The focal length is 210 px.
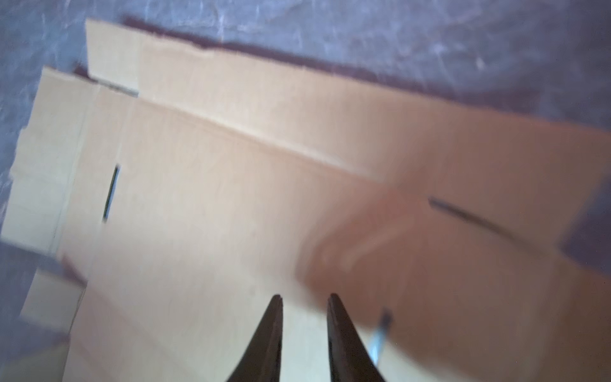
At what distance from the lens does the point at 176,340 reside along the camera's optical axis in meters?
0.14

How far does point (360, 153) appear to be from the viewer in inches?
4.18

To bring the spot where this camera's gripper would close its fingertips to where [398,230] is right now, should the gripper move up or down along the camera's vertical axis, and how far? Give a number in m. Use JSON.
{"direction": "up", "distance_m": 0.031}

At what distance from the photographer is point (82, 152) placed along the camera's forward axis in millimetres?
165

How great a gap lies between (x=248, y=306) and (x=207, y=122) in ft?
0.34

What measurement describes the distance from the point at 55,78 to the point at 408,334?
0.31 metres

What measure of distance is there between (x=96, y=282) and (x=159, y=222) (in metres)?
0.08

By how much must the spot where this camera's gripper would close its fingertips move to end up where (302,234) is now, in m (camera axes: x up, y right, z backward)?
(0.026, 0.001, -0.020)

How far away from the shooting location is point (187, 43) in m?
0.14

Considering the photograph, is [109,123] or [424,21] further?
[109,123]

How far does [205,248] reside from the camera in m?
0.13

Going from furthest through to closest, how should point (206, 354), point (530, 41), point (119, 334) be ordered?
point (119, 334) > point (206, 354) > point (530, 41)

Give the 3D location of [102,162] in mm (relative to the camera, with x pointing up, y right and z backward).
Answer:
(15, -146, -157)

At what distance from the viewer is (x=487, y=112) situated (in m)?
0.09

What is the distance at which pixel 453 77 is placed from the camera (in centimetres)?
9.7

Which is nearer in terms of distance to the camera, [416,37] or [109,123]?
[416,37]

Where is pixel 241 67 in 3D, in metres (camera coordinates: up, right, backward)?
(0.064, -0.035, -0.125)

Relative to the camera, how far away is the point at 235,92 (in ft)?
0.41

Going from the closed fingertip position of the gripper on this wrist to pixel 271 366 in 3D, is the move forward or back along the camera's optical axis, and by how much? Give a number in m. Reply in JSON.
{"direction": "back", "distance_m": 0.029}

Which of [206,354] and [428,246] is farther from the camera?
[206,354]

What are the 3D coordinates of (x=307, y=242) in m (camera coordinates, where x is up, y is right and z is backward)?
(-0.028, 0.003, -0.113)

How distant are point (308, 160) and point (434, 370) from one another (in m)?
0.11

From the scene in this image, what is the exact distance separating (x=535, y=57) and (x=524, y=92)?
0.01m

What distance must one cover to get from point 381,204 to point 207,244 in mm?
101

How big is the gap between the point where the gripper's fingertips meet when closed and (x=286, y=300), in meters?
0.03

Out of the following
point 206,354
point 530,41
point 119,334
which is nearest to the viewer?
point 530,41

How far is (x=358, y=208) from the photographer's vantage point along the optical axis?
4.17 inches
